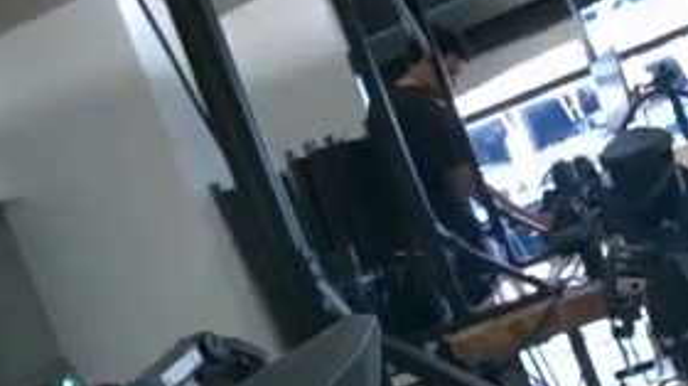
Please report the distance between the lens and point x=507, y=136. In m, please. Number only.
4.32
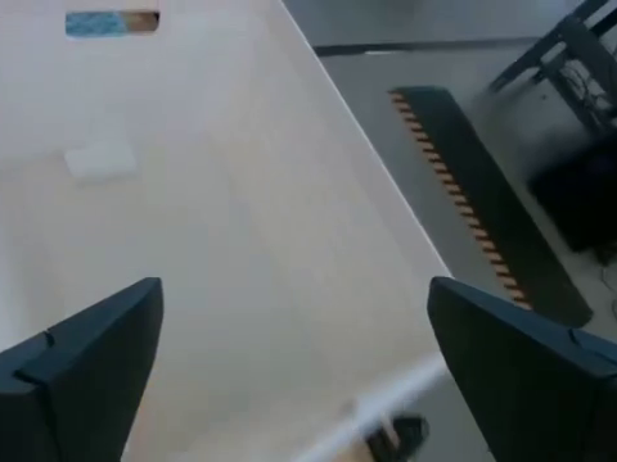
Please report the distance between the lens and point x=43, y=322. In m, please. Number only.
0.37
